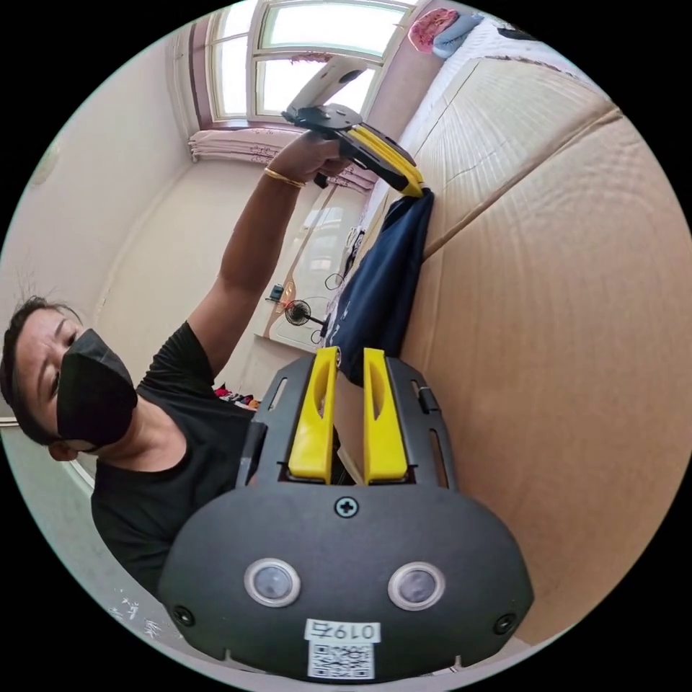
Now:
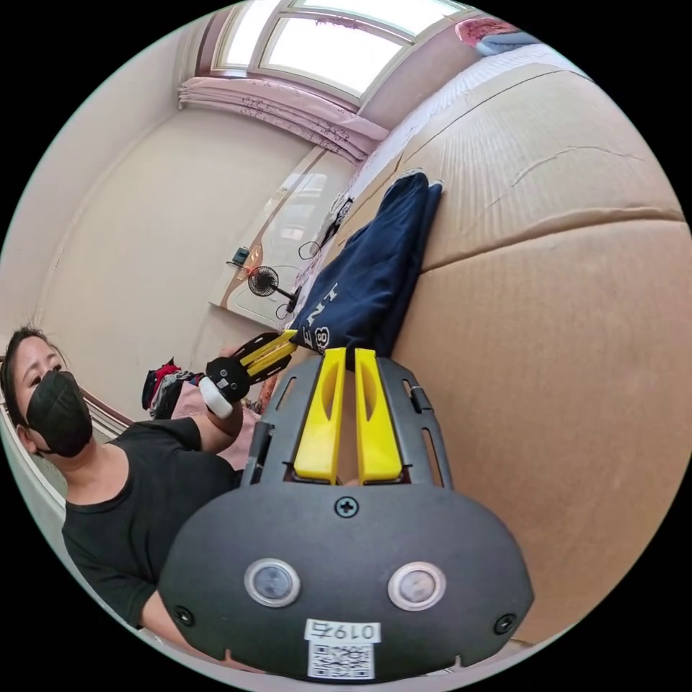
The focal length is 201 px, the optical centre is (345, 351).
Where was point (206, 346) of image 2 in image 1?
[253, 372]
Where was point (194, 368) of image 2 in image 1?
[244, 391]
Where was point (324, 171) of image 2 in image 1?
[339, 204]
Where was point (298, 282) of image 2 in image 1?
[328, 310]
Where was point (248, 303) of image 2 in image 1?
[287, 332]
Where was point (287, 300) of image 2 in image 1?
[320, 326]
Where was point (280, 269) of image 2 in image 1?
[312, 301]
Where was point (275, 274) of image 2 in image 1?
[307, 306]
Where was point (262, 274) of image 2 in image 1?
[297, 306]
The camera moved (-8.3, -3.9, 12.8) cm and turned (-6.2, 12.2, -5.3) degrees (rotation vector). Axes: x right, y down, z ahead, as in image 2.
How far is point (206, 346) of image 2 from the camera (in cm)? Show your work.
In image 1: (253, 372)
Lens distortion: too large to triangulate
Depth: about 121.4 cm
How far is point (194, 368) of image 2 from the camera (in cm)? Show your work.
In image 1: (244, 391)
Lens distortion: too large to triangulate
Depth: about 118.8 cm
